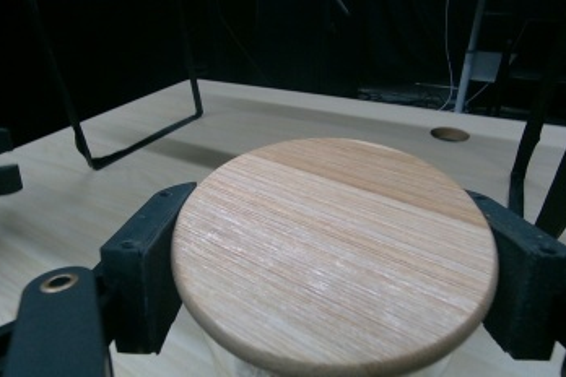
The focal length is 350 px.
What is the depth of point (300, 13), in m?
1.696
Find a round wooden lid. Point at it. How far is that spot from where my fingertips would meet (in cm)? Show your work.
Where the fingertips would meet: pixel (311, 202), depth ~ 11.2 cm
Round wooden lid: pixel (335, 259), depth ~ 5.9 cm
Forward = object depth - fingertip depth = 5.9 - 11.2 = -5.3 cm
Right of the fingertips ~ 0.0 cm
Down from the fingertips ~ 0.6 cm
Distance = sqrt(forward**2 + right**2 + down**2) = sqrt((-5.3)**2 + 0.0**2 + 0.6**2) = 5.3 cm
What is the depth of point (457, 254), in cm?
5.9
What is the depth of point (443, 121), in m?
0.521
